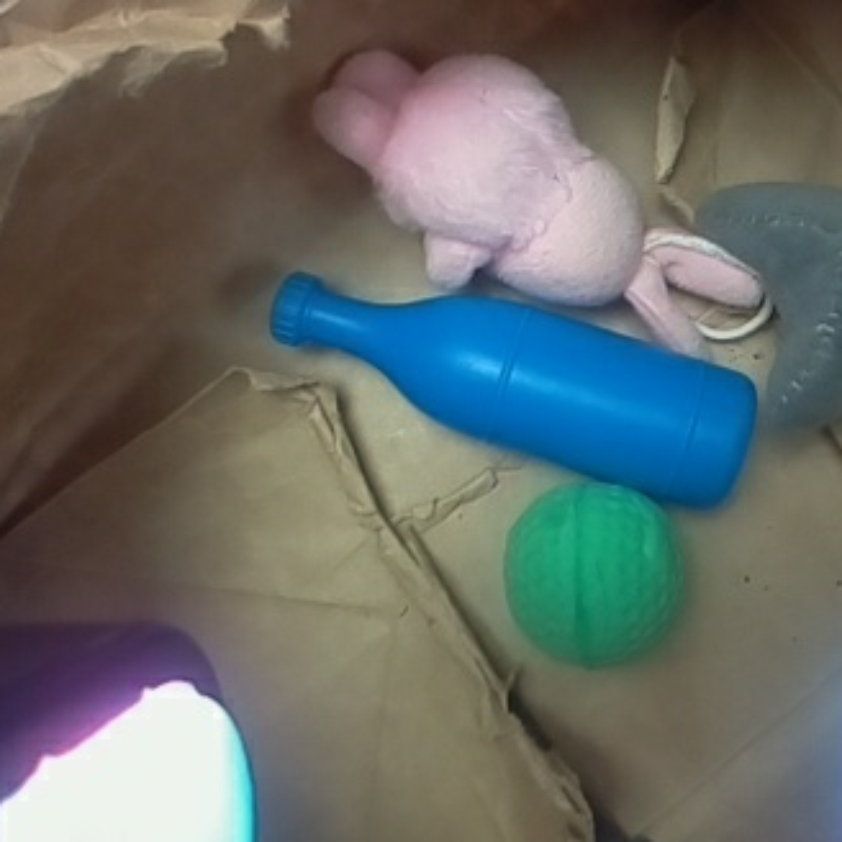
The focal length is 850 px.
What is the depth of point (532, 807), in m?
0.19
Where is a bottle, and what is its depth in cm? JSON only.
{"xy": [527, 386], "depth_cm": 18.3}
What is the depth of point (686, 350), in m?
0.20
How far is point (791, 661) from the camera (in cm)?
19.9
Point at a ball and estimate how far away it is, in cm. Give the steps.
Location: (596, 571)
Edges: (594, 483), (594, 668)
Apparent span = 668 - 483 = 185 px
Physical span: about 3.8 cm
Distance from the camera = focal length * physical span / apparent span = 850 * 3.8 / 185 = 17.5 cm
